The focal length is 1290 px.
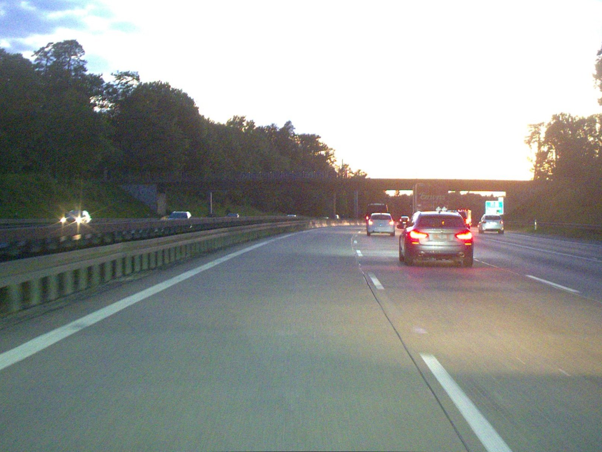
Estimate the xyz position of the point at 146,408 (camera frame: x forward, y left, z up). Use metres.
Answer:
(9.61, 1.15, -1.34)

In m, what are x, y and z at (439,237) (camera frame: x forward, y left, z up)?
(33.03, -3.56, -0.30)

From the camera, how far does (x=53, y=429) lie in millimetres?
8637

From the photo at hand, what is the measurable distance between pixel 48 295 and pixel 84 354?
747 centimetres

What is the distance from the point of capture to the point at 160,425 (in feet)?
29.1

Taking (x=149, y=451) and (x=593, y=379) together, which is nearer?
(x=149, y=451)

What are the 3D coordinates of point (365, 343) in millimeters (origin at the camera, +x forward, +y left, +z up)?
(14286, -718, -1294)

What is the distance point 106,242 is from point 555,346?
13019 mm

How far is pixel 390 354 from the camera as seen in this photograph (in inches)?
526

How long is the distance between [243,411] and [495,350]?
5015 millimetres

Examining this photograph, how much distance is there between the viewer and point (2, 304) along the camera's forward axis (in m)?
17.5

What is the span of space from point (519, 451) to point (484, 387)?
2888mm

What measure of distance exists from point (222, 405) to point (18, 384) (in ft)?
6.67

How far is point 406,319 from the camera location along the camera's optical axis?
17.3m

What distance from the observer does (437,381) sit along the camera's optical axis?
1120cm

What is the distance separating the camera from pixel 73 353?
515 inches

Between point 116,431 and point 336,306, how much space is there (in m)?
10.7

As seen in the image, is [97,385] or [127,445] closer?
[127,445]

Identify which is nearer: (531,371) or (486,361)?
(531,371)

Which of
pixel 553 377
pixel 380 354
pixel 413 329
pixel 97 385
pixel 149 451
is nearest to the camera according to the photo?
pixel 149 451

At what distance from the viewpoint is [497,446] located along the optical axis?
8177 millimetres

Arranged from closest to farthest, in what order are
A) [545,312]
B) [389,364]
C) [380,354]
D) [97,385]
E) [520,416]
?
[520,416] → [97,385] → [389,364] → [380,354] → [545,312]

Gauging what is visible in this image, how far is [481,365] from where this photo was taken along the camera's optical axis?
12423mm
